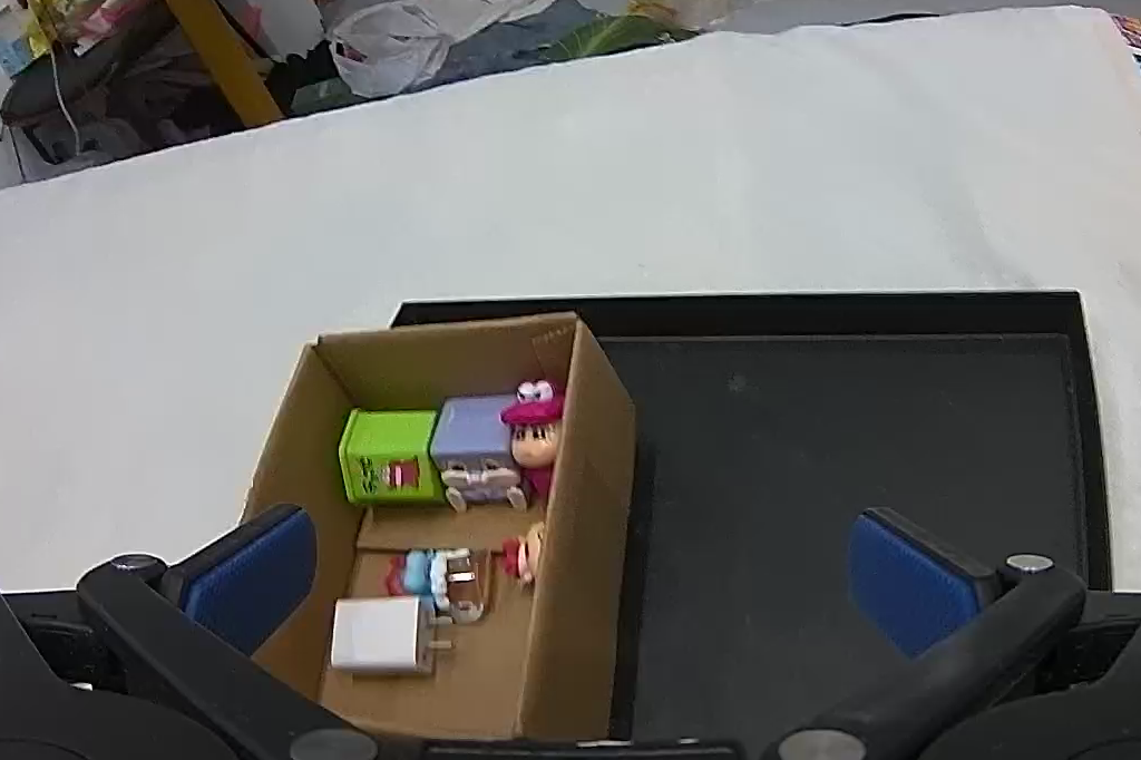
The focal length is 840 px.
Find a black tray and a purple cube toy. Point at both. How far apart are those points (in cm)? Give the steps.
Black tray: pixel (781, 413), depth ≈ 41.7 cm
Purple cube toy: pixel (473, 444), depth ≈ 39.7 cm
Difference in the image plane ≈ 15.5 cm
Depth difference = 41.7 - 39.7 = 2.0 cm
Total distance = √(difference in the image plane² + depth difference²) = √(15.5² + 2.0²) = 15.6 cm
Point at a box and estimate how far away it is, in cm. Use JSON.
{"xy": [528, 670], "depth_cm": 27.1}
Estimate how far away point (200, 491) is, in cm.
50.1
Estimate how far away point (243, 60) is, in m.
1.328
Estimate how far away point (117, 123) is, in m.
1.414
